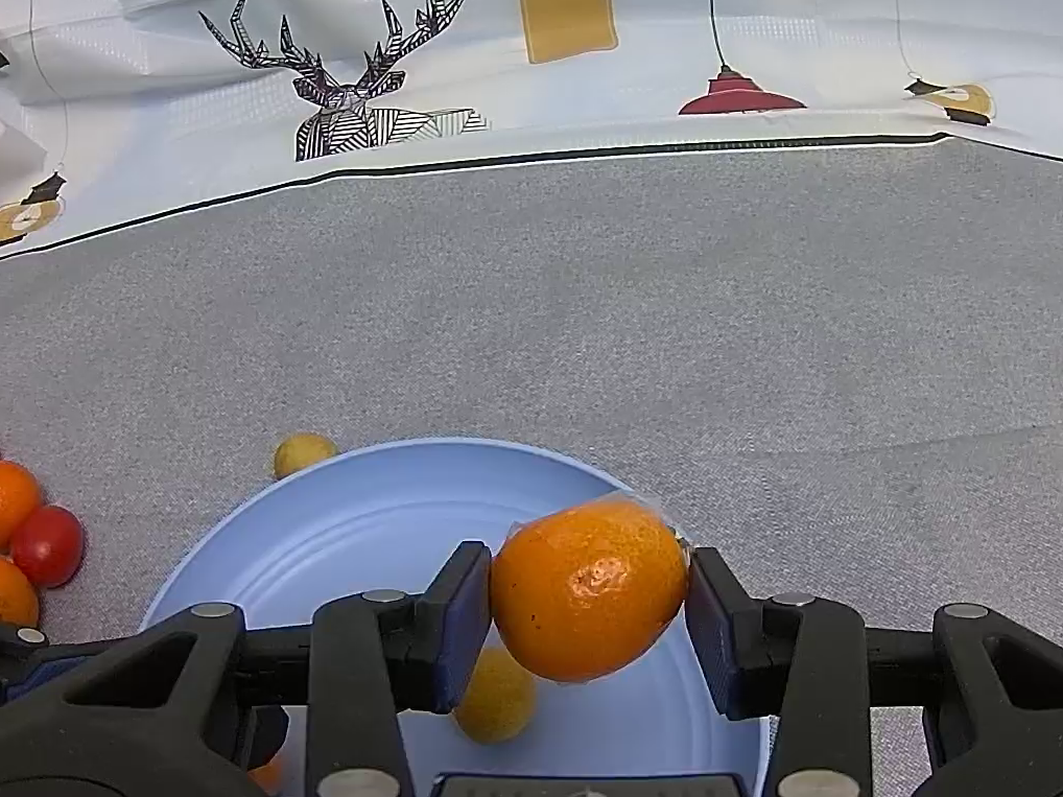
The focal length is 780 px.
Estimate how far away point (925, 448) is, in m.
0.28
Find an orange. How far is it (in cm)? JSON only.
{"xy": [584, 586], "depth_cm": 12.7}
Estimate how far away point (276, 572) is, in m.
0.25
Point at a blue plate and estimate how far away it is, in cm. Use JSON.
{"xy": [375, 516], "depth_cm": 26.6}
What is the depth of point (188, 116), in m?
0.48
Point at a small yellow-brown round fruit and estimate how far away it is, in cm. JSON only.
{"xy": [496, 704], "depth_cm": 20.7}
